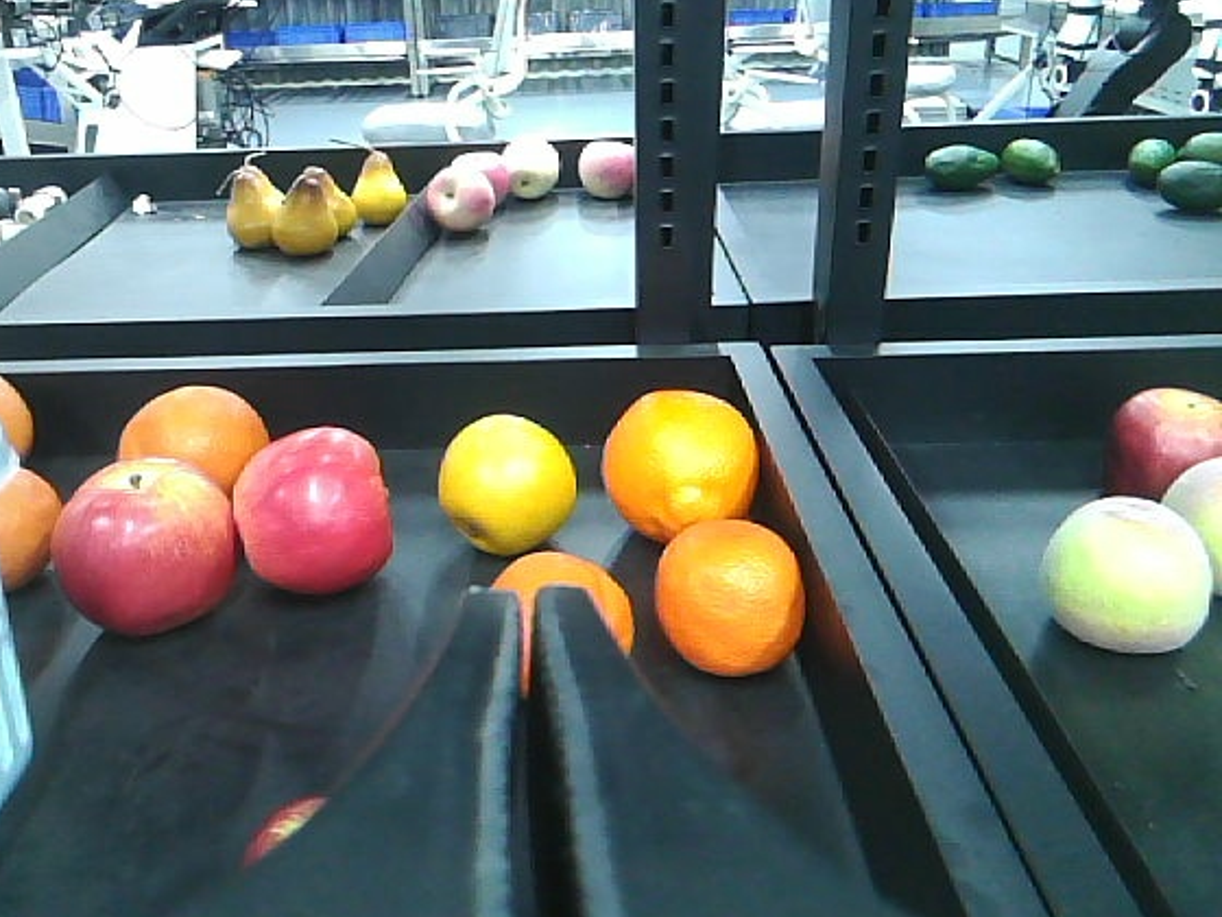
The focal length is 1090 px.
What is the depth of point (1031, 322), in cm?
82.8
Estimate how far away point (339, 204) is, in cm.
126.0
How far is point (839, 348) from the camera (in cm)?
75.5
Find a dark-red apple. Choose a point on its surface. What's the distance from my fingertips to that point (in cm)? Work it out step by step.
Where the fingertips would meet: at (518, 672), depth ~ 12.0 cm
Dark-red apple: at (142, 536), depth ~ 55.9 cm
Ahead = object depth - fingertip depth = 55.9 - 12.0 = 43.9 cm
Right of the fingertips ~ -19.1 cm
Down from the fingertips ~ 3.9 cm
Straight-line distance = sqrt(ahead**2 + right**2 + down**2) = sqrt(43.9**2 + (-19.1)**2 + 3.9**2) = 48.0 cm
